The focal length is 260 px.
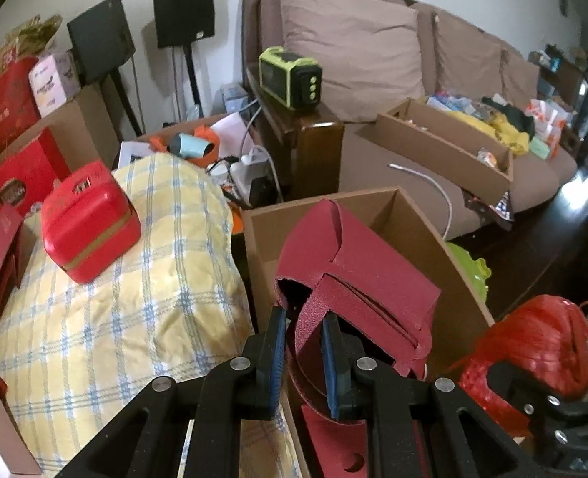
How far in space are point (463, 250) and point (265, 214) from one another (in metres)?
0.481

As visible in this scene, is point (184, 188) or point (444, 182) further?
point (444, 182)

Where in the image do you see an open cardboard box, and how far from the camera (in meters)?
[450, 267], 0.274 meters

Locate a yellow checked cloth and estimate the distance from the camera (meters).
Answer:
(116,313), 0.147 meters

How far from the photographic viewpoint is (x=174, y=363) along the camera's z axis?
0.419ft

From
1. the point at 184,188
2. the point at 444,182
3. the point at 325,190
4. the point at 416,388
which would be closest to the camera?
the point at 416,388

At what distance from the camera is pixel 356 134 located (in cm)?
65.0

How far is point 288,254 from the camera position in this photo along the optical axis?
0.127 meters

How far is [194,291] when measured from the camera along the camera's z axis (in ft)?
0.531

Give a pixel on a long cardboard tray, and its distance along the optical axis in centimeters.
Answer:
(450, 146), 47.8 centimeters

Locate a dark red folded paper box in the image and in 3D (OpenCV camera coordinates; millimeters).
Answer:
[358,271], at (32, 16, 122)

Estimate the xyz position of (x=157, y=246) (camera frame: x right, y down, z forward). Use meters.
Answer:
(-0.109, 0.005, 0.184)

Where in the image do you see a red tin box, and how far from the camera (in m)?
(89,221), 0.140 m

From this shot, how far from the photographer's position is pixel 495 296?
0.746 meters

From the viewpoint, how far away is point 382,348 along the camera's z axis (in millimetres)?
105

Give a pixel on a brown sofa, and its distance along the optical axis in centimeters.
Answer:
(388, 75), 64.7 centimeters

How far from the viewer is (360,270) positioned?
0.124 meters

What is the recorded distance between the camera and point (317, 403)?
3.99 inches

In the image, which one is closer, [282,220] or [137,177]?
[137,177]

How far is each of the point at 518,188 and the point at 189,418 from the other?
936 mm

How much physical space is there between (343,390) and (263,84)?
0.522 metres

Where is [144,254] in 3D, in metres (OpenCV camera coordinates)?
(-0.119, 0.011, 0.179)

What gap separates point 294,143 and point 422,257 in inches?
9.75
